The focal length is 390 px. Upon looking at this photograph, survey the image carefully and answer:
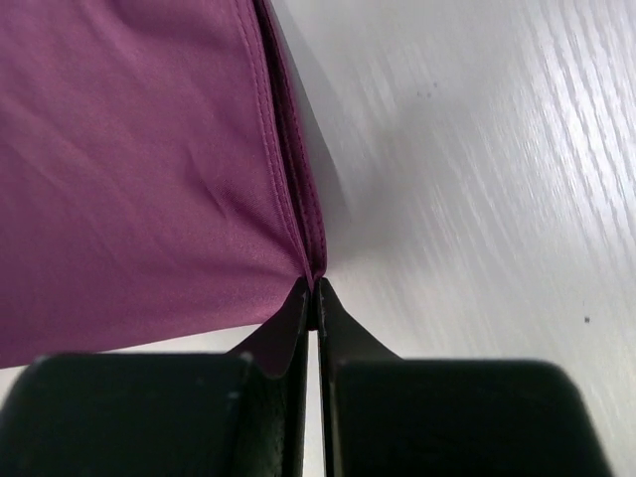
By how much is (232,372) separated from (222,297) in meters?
0.157

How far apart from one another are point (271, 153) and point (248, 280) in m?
0.059

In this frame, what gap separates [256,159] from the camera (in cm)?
15.2

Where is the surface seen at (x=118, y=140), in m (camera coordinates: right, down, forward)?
(-0.087, -0.042, 0.167)

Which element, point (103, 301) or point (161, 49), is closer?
point (161, 49)

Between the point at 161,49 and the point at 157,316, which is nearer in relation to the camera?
the point at 161,49

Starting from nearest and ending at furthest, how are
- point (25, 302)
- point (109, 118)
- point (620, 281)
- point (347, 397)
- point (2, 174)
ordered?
point (347, 397) < point (620, 281) < point (109, 118) < point (2, 174) < point (25, 302)

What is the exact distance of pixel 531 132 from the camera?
0.408 ft

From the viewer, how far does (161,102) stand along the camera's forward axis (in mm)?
155

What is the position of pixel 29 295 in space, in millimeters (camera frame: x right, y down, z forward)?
(-167, 33, 221)

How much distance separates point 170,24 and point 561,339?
18.9 centimetres

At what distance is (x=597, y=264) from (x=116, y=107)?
0.636ft

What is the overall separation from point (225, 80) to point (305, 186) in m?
0.050

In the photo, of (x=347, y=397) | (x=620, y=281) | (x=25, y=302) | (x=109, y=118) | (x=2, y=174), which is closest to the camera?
(x=347, y=397)

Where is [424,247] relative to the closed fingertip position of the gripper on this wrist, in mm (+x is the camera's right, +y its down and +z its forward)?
(44, -14, 3)

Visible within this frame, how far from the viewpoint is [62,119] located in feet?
0.558

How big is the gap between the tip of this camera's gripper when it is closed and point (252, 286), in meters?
0.038

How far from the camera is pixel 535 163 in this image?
12.8 cm

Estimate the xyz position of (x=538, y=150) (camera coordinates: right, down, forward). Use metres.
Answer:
(0.071, -0.029, 0.126)

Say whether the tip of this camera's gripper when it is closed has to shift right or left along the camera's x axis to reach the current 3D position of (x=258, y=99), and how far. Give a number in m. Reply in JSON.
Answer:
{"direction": "left", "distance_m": 0.020}

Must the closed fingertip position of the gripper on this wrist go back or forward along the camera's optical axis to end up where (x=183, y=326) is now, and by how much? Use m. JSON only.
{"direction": "forward", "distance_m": 0.050}

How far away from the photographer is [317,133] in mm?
148

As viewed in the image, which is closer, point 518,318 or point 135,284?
point 518,318

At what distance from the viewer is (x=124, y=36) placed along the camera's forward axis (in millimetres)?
148

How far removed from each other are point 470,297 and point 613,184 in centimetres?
6.2

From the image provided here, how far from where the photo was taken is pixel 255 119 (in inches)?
5.79

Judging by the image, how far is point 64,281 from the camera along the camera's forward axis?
210 mm
